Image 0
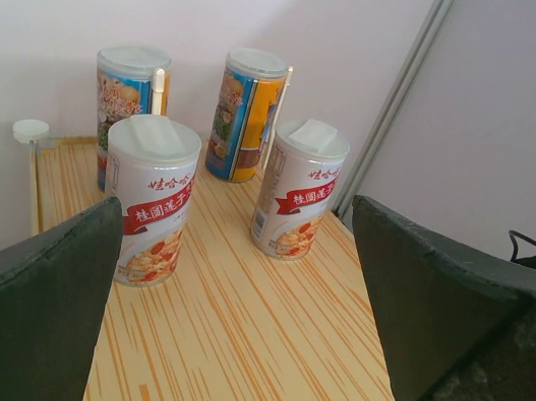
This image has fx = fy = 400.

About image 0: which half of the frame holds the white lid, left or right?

left

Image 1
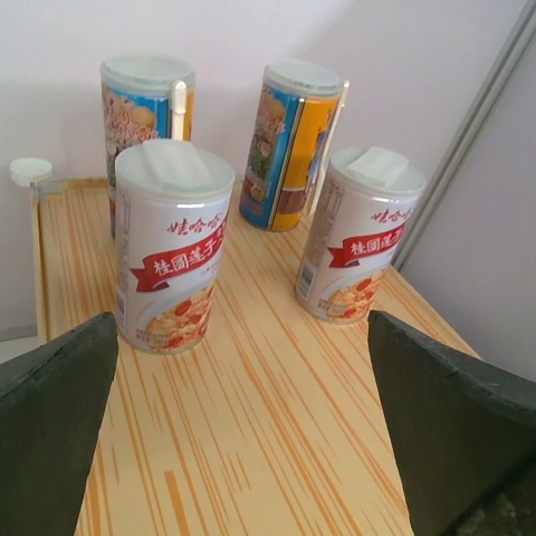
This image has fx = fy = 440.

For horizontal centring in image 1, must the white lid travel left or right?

right

